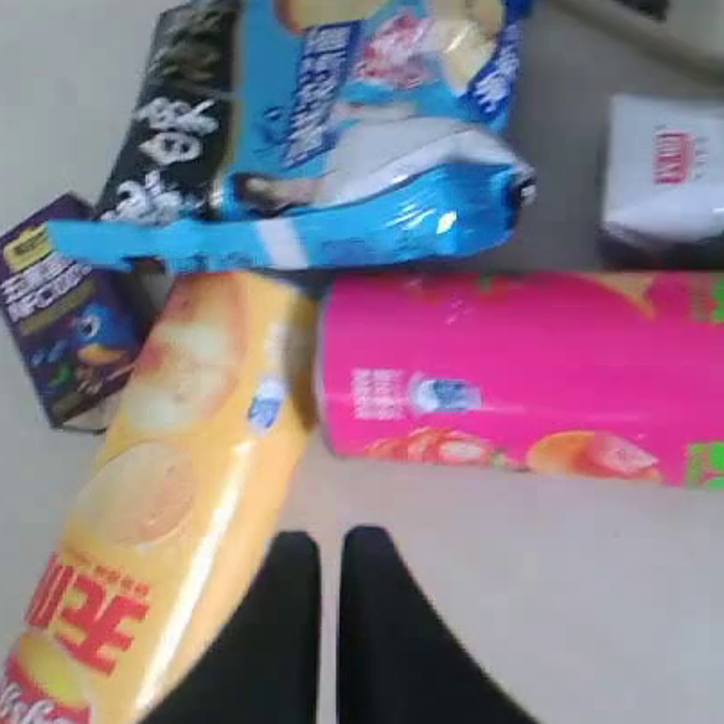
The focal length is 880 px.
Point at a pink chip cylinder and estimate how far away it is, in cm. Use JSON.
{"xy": [606, 387], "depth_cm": 26.1}
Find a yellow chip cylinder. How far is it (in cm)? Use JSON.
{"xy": [150, 556], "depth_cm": 29.1}
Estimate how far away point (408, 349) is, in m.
0.283
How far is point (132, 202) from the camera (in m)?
0.283
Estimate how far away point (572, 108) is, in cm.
34.8
